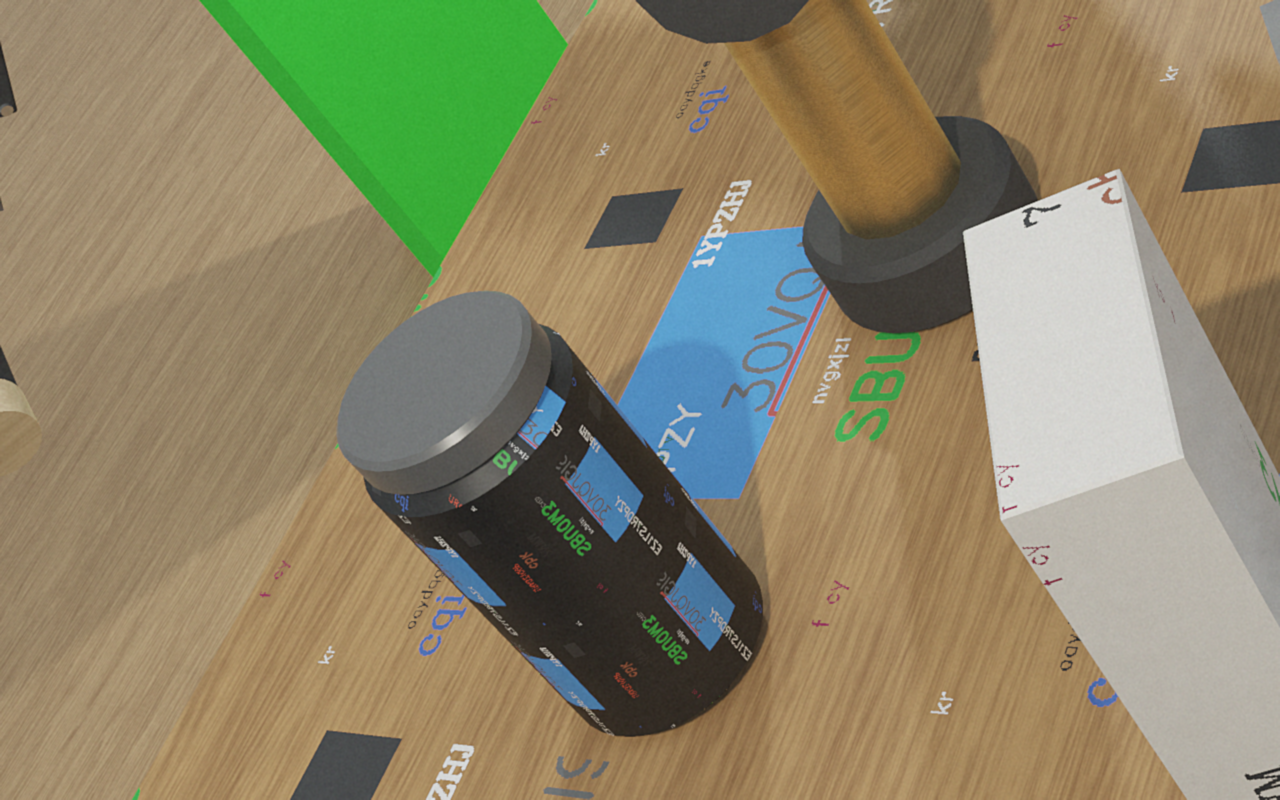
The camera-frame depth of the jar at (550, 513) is 24 inches.
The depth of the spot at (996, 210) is 28 inches.
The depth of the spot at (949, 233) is 28 inches.
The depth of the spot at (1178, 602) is 17 inches.
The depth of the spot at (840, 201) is 28 inches.
